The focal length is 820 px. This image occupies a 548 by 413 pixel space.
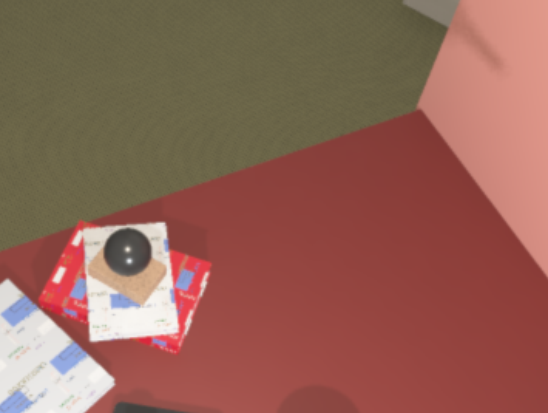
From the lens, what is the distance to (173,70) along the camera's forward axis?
8.060 ft

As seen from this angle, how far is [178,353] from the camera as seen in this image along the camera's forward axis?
1.149m

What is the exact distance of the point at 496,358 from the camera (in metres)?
1.212

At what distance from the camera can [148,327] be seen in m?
1.121

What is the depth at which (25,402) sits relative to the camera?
106.6 centimetres

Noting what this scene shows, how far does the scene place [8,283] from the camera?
1162mm

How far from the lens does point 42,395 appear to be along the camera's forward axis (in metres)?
1.075

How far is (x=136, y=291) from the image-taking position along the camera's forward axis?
1.121 meters

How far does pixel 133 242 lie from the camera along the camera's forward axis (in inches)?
42.87
